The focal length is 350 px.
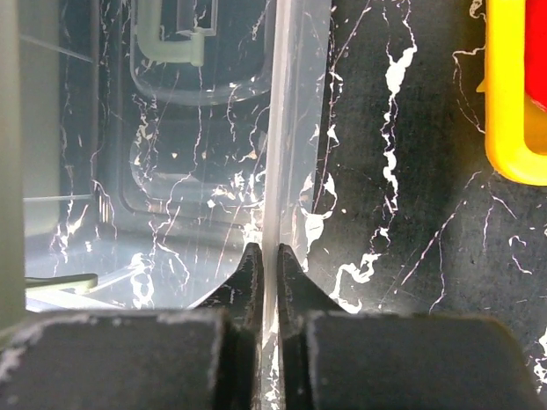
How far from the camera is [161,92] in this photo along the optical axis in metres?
0.268

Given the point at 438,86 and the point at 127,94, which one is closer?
the point at 438,86

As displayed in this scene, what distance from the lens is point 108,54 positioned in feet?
0.927

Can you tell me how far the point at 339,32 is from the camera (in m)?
0.218

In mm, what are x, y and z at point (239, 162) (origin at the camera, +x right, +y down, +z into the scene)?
(-24, -31, 250)

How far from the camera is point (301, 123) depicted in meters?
0.221

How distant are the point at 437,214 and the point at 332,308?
0.151 m

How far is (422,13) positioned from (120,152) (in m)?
0.242

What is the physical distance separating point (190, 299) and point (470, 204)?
0.691ft

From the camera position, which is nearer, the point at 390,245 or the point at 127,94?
the point at 390,245

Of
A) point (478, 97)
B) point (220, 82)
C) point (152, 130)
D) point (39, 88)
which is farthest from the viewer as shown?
point (39, 88)

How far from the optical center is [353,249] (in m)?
0.225

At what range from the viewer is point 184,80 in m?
0.260

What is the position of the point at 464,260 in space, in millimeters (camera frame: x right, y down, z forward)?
(114, 33, 202)

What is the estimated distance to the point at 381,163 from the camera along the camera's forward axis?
0.215 metres

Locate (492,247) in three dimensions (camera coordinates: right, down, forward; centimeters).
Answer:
(12.7, 2.5, 19.6)

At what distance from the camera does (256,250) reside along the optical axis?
136mm

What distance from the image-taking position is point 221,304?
8.5cm

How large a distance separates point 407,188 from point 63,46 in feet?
0.998

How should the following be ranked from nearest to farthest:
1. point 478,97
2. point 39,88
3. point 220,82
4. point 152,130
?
point 478,97
point 220,82
point 152,130
point 39,88

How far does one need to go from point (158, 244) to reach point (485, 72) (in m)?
0.246

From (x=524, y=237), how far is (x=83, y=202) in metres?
0.333

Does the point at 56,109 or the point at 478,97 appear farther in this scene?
the point at 56,109
